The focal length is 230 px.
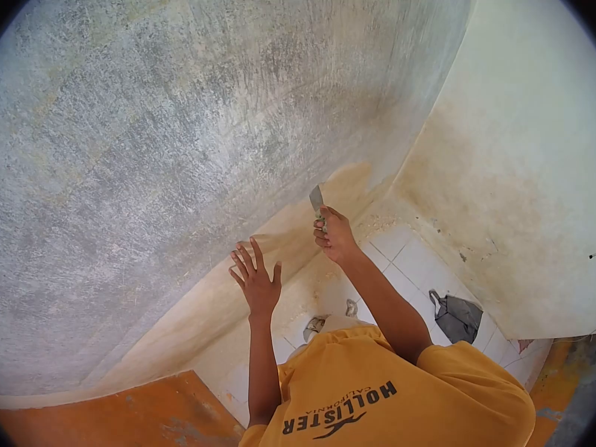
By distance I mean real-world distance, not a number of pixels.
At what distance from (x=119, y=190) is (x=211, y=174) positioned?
0.420ft

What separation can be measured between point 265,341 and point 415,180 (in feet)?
4.347

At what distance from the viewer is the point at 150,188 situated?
22.7 cm

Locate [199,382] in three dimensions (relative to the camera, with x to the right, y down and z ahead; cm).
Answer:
(-69.7, 112.0, 122.8)

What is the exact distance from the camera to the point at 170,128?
0.636ft

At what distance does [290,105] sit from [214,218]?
0.221 m

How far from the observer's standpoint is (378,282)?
420 millimetres

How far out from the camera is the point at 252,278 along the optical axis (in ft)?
1.740

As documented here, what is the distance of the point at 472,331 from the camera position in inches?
50.13

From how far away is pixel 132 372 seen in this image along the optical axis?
581 mm

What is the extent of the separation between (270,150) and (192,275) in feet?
1.027

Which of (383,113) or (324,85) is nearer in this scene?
(324,85)

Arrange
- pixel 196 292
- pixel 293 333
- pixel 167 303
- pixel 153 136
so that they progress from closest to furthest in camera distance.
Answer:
pixel 153 136 → pixel 167 303 → pixel 196 292 → pixel 293 333

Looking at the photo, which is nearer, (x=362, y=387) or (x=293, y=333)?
(x=362, y=387)

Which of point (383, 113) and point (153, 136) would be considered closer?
point (153, 136)

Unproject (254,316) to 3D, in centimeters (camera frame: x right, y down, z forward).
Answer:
(-9.7, 20.8, 47.6)

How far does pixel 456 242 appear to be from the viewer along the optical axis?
4.361ft

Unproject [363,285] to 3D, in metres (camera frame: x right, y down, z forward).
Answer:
(0.129, 0.120, 0.426)

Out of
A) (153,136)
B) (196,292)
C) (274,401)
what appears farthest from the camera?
(196,292)

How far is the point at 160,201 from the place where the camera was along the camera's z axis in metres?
0.252

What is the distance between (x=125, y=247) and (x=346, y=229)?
39.6 cm

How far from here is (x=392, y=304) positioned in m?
0.403

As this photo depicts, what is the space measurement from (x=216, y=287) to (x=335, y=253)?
1.235 feet
